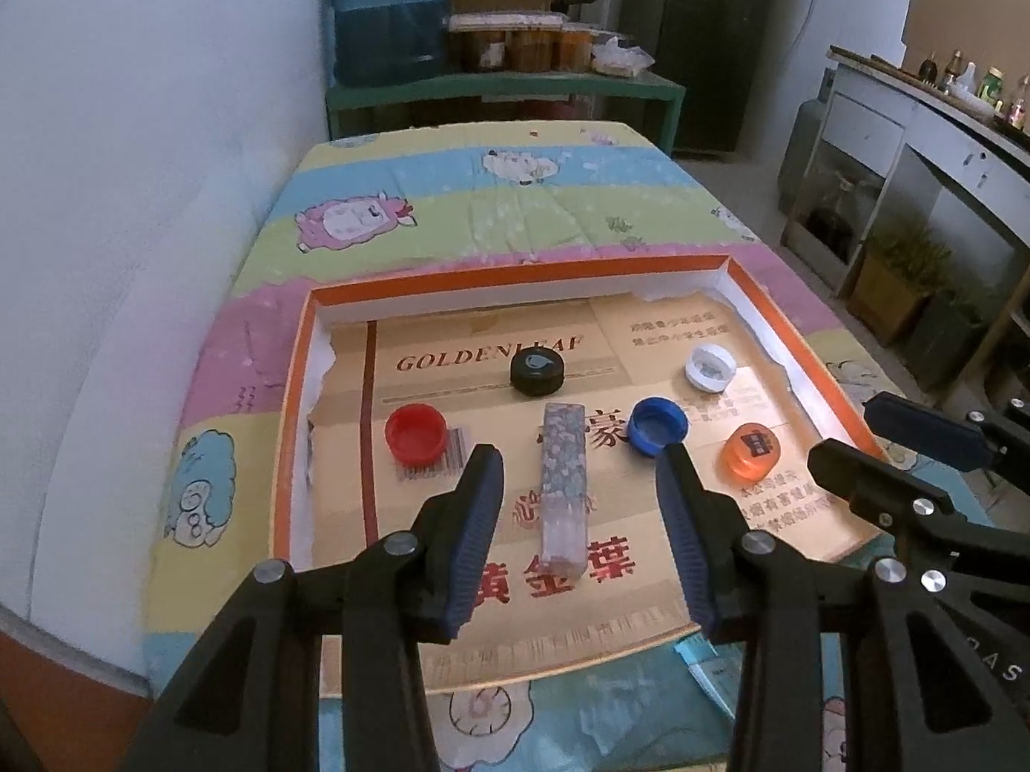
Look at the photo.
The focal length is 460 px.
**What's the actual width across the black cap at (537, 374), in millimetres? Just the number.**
29

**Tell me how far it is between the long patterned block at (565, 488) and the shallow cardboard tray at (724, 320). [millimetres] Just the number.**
184

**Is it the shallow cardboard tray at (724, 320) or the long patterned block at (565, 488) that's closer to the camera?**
long patterned block

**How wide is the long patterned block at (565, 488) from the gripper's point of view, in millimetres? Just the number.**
20

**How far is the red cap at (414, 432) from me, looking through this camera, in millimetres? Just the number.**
205

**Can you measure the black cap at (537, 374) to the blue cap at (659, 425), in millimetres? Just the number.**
70

